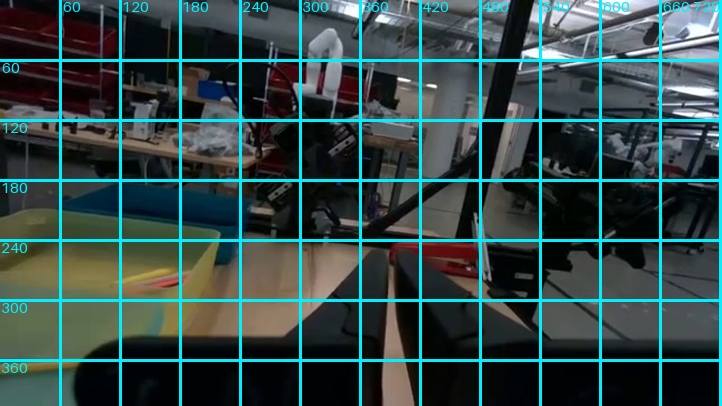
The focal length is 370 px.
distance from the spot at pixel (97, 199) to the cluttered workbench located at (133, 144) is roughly 1.57 metres
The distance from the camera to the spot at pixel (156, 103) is 2.30 metres.
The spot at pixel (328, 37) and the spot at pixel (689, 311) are 3.74 metres apart.
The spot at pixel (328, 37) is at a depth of 2.10 metres.
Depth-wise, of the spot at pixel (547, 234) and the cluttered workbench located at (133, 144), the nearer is the spot at pixel (547, 234).
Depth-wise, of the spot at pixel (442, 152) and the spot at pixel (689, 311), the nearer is the spot at pixel (689, 311).
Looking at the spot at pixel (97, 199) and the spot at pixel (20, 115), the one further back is the spot at pixel (20, 115).
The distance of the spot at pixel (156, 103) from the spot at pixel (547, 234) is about 2.38 metres.
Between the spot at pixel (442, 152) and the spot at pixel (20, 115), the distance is 4.48 metres.
